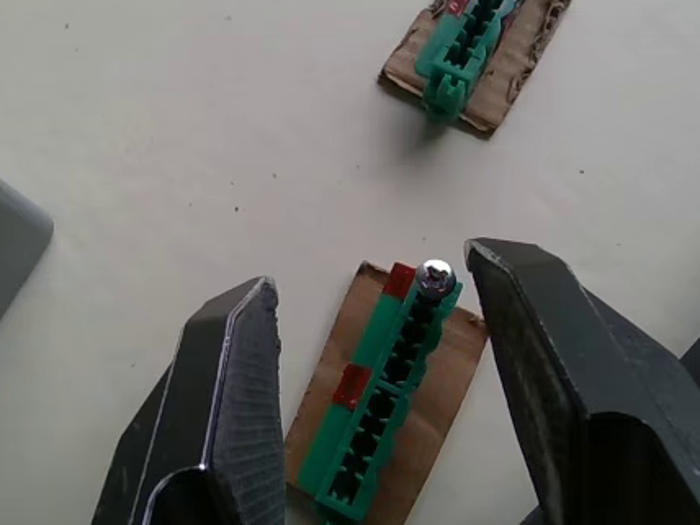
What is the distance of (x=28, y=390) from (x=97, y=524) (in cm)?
7.3

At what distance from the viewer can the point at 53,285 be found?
127 mm

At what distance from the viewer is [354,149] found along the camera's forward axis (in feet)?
0.45

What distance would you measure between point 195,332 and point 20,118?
85mm

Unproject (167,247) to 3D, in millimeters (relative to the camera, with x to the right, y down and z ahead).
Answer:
(-38, -3, 130)

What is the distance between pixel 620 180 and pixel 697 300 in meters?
0.03

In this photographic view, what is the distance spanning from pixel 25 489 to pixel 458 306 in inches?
3.57

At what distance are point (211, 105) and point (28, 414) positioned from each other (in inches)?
2.89

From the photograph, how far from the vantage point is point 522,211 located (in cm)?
13.4

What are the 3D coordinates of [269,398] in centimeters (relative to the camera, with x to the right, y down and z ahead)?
(-1.2, 2.0, 9.2)

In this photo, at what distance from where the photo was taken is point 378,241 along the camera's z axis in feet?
0.43

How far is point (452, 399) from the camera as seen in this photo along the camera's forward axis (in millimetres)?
122

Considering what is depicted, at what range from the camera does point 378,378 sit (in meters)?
0.11

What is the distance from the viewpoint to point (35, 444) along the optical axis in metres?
0.12

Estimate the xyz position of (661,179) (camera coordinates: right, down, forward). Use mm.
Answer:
(66, -18, 137)

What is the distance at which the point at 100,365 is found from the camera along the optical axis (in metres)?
0.12

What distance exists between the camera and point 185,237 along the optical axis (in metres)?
0.13

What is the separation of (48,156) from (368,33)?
0.07 m
